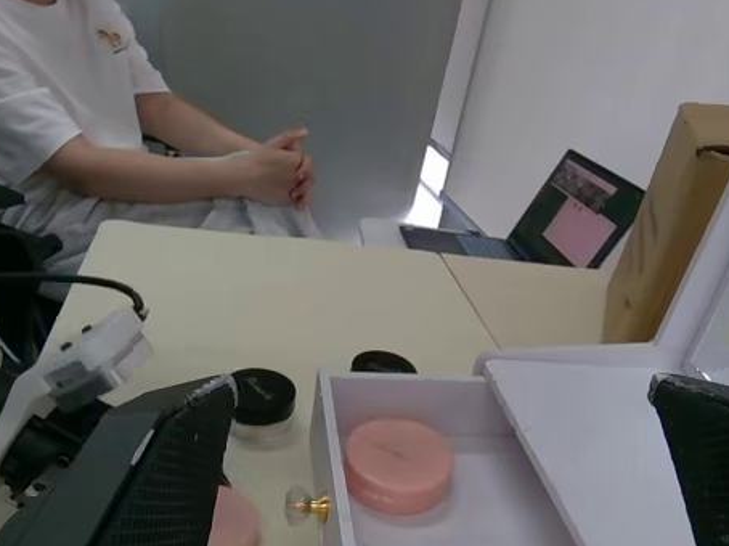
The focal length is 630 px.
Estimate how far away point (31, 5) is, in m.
0.900
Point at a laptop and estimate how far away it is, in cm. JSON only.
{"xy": [585, 209], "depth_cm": 111.3}
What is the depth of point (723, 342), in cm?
34.7
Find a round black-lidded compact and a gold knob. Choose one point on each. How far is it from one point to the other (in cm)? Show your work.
Round black-lidded compact: pixel (378, 358), depth ≈ 49.0 cm
Gold knob: pixel (302, 506), depth ≈ 26.6 cm
Offset in the image plane ≈ 6.1 cm
Depth offset = 49.0 - 26.6 = 22.4 cm
Total distance = √(offset in the image plane² + depth offset²) = √(6.1² + 22.4²) = 23.2 cm
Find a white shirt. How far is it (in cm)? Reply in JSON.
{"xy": [10, 76], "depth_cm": 86.2}
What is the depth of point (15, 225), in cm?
93.2
